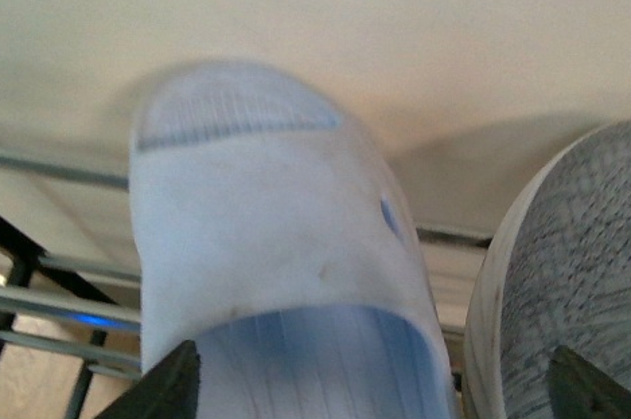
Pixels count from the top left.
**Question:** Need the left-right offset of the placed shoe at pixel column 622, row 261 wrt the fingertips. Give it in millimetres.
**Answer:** 83 millimetres right

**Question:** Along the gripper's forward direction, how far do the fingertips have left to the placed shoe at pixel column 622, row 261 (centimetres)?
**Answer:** around 6.5 centimetres

